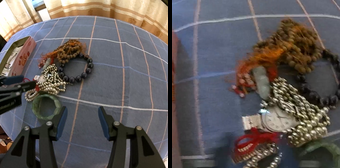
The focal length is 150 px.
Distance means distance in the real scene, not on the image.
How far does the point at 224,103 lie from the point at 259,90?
0.041 m

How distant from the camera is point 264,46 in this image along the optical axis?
0.181 m

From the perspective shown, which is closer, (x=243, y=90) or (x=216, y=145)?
(x=216, y=145)

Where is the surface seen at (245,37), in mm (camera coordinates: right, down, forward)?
(-14, -63, 190)

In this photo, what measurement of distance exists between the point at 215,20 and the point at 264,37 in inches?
3.18

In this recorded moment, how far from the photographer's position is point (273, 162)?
12.6 centimetres

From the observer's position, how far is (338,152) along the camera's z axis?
0.412ft

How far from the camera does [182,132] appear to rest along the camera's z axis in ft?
0.460

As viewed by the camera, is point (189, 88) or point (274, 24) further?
point (274, 24)

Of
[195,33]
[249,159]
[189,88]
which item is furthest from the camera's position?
[195,33]

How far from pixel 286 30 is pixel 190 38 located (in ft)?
0.437

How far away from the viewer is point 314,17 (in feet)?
0.705

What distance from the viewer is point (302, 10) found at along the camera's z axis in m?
0.220

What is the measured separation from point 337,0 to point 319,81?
0.225m

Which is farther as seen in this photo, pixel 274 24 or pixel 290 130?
pixel 274 24

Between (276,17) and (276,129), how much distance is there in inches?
6.52

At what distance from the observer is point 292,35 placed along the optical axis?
0.163 meters

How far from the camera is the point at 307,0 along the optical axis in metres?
0.233

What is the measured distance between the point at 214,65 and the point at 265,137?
10.4 centimetres

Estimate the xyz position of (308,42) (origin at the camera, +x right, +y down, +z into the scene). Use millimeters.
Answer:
(63, -51, 165)

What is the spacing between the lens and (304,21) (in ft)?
0.687

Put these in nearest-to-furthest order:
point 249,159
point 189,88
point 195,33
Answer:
1. point 249,159
2. point 189,88
3. point 195,33

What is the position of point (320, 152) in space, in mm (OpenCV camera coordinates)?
(73, 75, 137)
